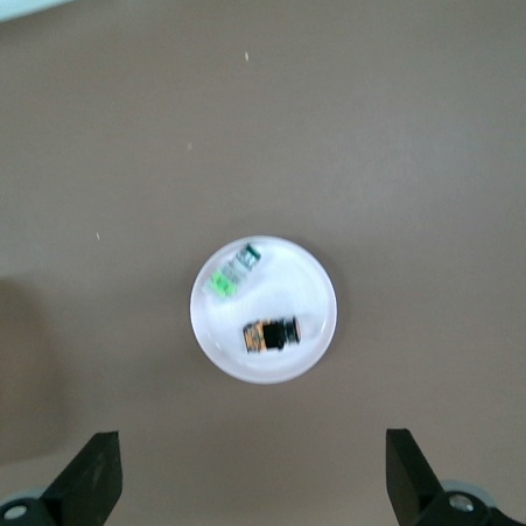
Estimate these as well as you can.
Measured along the approach axis, the fingertips are short of the plate @ (288, 285) by 16 inches.
The side offset from the fingertips to the plate @ (288, 285) works out to 1 inch right.
